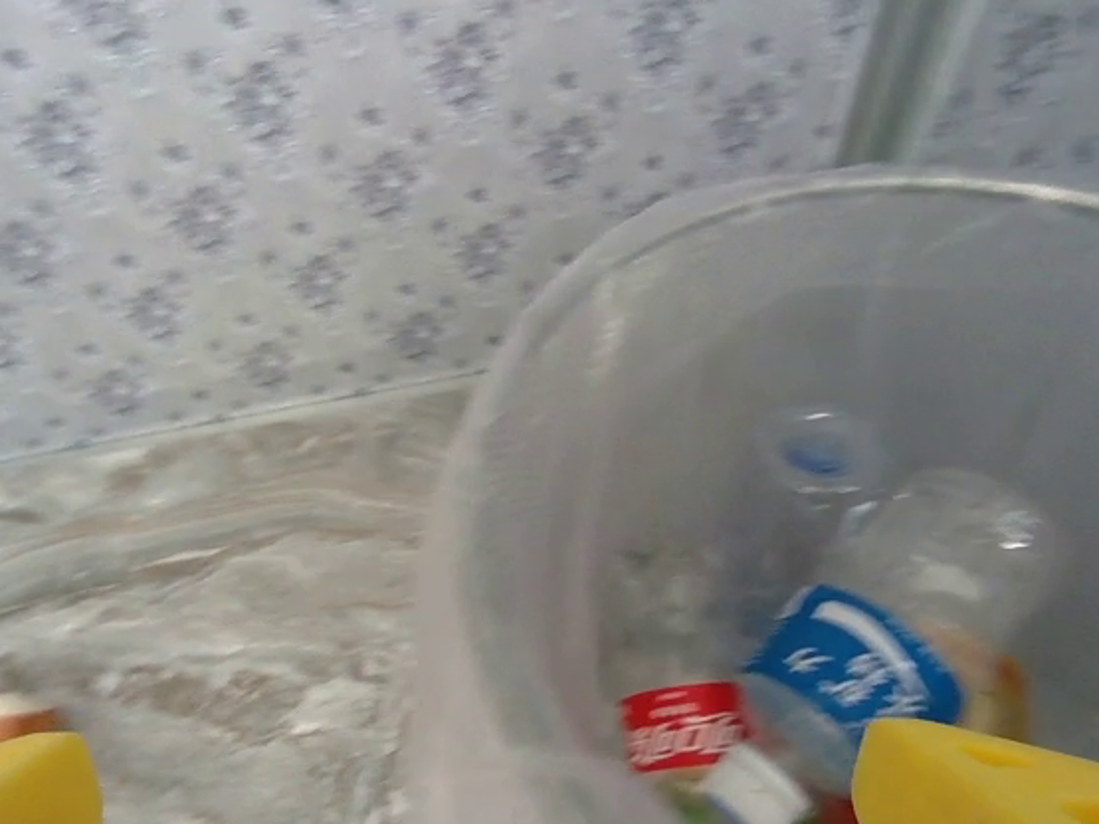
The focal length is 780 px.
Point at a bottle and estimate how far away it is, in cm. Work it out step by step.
Position in the image: (921, 597)
Opposite edges: (719, 808), (1025, 502)
Apparent size = sqrt((1025 - 719)**2 + (808 - 502)**2) = 433 px
Actual size ~ 16.8 cm
Distance from the camera = focal length * actual size / apparent size = 780 * 16.8 / 433 = 30.3 cm
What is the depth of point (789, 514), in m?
0.312
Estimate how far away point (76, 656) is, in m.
0.493
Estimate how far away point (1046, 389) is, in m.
0.274
